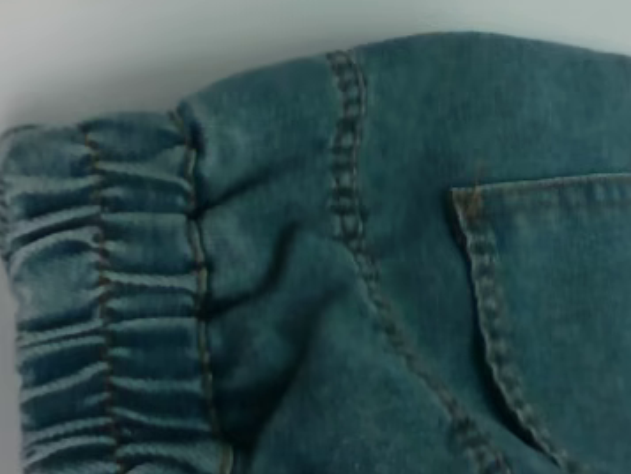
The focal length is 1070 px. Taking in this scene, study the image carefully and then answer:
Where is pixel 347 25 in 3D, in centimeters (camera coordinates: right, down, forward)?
(0.9, -5.7, 29.6)

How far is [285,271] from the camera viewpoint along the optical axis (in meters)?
0.241

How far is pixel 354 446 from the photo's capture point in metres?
0.226

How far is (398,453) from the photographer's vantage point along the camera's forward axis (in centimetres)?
23.0

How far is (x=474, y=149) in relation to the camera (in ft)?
0.987

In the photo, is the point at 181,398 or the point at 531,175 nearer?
the point at 181,398

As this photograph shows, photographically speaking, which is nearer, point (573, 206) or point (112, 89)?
point (112, 89)

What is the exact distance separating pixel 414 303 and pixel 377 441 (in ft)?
0.183

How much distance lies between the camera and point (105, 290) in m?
0.215

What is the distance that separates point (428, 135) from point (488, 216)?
1.14 inches

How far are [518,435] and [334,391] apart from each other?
7.1 cm

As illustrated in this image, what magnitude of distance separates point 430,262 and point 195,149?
80mm

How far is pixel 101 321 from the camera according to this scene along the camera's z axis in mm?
214

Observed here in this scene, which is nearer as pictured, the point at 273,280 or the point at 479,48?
the point at 273,280

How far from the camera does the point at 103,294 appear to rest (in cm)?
21.4

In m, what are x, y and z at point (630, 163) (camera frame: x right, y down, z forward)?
(0.098, -0.023, 0.338)

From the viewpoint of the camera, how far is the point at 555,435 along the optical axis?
0.928ft

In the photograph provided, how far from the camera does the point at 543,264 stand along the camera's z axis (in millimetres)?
306

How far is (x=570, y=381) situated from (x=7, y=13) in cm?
17.4

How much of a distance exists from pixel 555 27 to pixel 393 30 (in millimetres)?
67

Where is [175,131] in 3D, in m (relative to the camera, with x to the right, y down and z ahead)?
(-0.030, -0.022, 0.231)
